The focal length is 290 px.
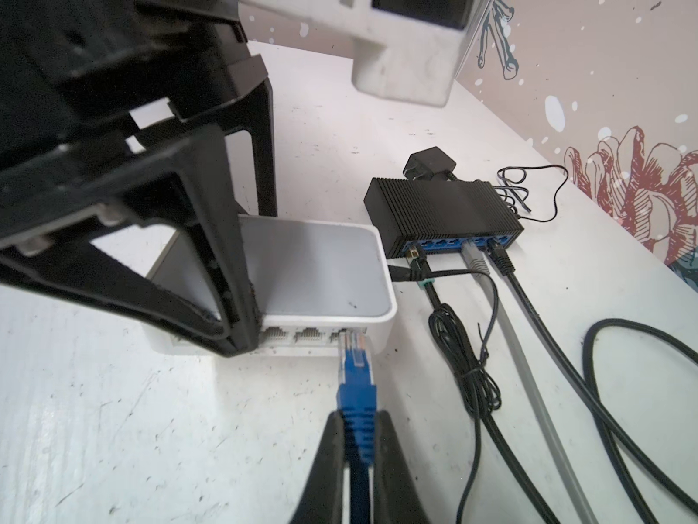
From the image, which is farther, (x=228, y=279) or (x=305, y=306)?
(x=305, y=306)

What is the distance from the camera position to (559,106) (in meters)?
0.496

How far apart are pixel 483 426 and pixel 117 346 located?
0.212 meters

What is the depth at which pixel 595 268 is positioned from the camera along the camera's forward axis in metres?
0.321

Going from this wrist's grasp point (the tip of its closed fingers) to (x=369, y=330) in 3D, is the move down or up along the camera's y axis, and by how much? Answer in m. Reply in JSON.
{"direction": "up", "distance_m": 0.022}

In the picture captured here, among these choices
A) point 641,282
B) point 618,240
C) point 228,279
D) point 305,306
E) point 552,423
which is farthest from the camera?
point 618,240

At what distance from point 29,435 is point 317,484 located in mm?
146

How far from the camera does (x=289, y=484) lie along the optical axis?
0.141 metres

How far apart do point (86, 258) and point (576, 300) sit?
1.169 feet

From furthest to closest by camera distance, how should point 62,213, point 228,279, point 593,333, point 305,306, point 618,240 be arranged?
point 618,240
point 593,333
point 305,306
point 228,279
point 62,213

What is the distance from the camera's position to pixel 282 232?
152 millimetres

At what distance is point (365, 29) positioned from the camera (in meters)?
0.076

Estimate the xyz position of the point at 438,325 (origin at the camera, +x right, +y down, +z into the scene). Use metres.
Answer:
(0.065, 0.043, 0.211)

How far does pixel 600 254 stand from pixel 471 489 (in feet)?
1.065

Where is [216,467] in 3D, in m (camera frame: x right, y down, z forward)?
(-0.061, 0.089, 0.139)

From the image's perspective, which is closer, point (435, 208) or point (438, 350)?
point (438, 350)

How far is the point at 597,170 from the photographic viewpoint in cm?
46.0

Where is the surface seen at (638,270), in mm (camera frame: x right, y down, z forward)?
(352, 10, 344)

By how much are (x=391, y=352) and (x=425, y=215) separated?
4.53 inches

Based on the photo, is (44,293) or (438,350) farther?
(438,350)

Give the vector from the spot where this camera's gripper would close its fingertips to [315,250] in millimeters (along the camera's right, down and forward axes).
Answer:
(-19, -54, 52)

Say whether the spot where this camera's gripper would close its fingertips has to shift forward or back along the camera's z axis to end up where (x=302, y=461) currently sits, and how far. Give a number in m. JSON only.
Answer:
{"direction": "forward", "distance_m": 0.053}

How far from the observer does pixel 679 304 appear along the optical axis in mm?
321

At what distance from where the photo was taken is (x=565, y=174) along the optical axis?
19.63 inches

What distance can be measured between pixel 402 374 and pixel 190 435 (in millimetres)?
119

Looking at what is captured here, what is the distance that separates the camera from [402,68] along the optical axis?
0.082 metres

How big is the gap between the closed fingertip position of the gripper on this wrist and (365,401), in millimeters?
7
